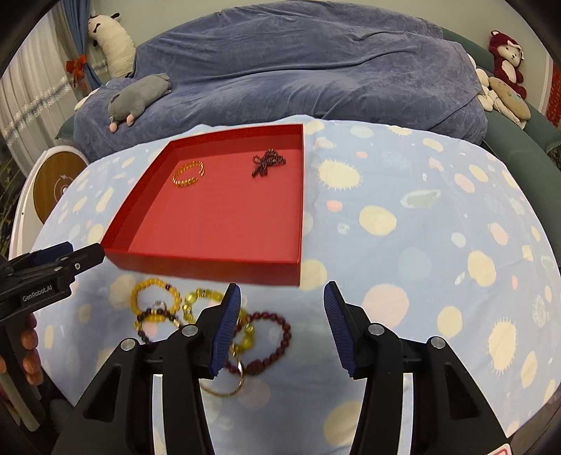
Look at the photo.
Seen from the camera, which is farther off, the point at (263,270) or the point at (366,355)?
point at (263,270)

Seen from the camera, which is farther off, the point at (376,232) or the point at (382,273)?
point at (376,232)

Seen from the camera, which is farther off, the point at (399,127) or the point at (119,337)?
point at (399,127)

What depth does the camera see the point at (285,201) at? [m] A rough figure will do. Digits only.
0.27

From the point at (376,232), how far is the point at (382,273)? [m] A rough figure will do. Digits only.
0.05

